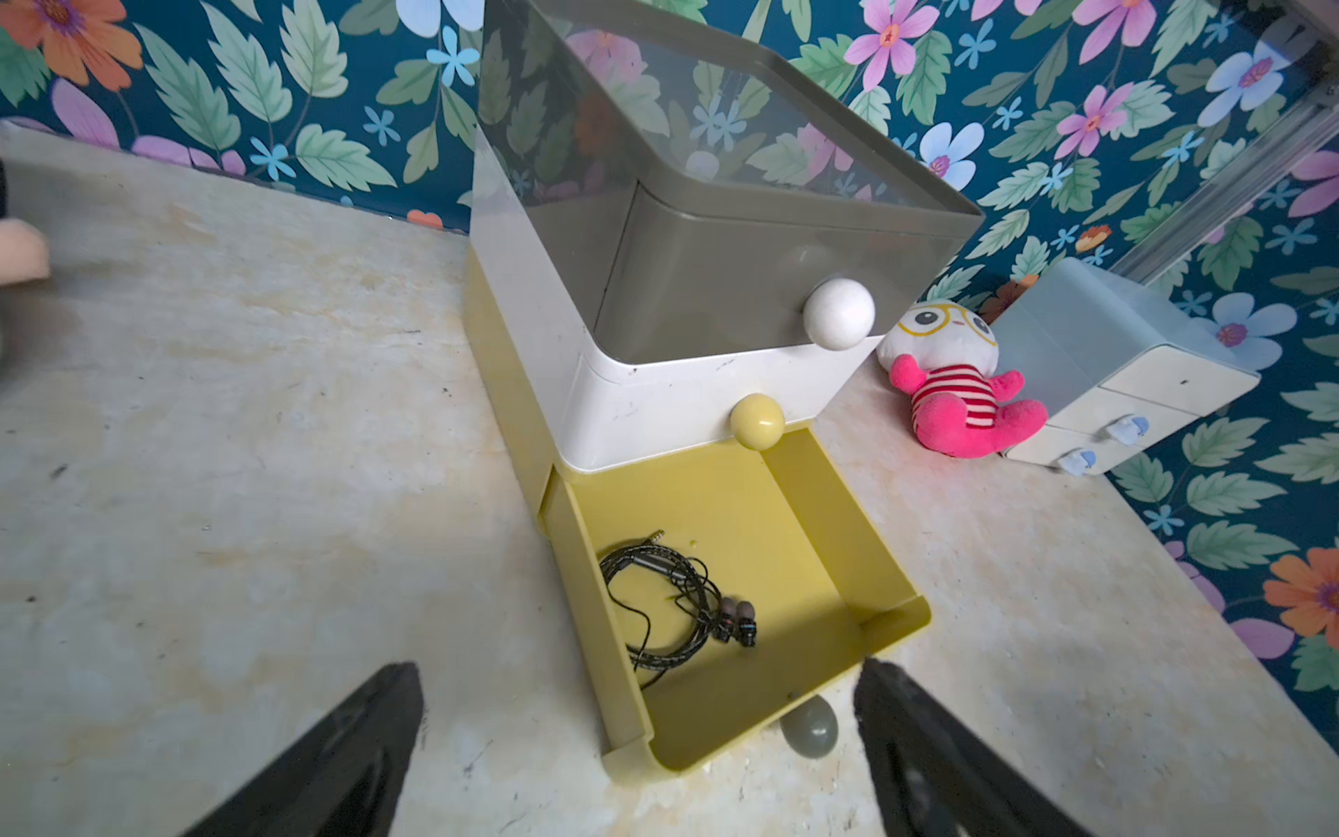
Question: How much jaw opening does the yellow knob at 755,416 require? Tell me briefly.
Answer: The real width of the yellow knob at 755,416 is roughly 28 millimetres.

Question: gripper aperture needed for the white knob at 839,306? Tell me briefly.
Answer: The real-world width of the white knob at 839,306 is close to 28 millimetres.

